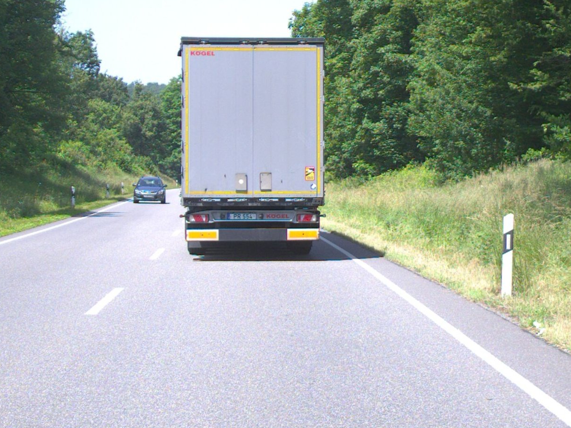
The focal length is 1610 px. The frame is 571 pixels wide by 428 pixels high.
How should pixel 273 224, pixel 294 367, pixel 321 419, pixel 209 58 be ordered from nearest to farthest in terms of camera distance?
pixel 321 419 → pixel 294 367 → pixel 209 58 → pixel 273 224

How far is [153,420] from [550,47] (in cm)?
4120

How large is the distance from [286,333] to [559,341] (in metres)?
2.63

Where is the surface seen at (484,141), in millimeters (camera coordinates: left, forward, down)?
(-6512, 52632, -2363)

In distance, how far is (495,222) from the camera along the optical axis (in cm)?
3291

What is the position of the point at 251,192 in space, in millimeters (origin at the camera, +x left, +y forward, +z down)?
(580, 27716, -373)

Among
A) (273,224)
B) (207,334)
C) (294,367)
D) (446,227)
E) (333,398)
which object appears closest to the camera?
(333,398)

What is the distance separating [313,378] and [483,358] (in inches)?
79.2

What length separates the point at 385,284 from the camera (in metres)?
22.9

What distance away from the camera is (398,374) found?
12.6 metres

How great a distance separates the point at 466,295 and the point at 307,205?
762cm

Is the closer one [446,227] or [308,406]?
[308,406]

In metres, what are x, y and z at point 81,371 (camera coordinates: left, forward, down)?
(1.59, 12.50, 1.21)

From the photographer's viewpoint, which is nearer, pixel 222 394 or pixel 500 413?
pixel 500 413

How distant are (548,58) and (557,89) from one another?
1.82 metres

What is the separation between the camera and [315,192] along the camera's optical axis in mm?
27742

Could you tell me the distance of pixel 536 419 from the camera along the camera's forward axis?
33.4ft

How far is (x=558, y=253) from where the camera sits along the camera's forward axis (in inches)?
968

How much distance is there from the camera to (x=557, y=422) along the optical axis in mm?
10133

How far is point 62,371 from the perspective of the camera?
12609 mm

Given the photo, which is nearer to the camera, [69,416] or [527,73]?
[69,416]

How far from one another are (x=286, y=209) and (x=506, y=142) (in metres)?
23.3

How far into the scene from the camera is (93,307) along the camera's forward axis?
733 inches
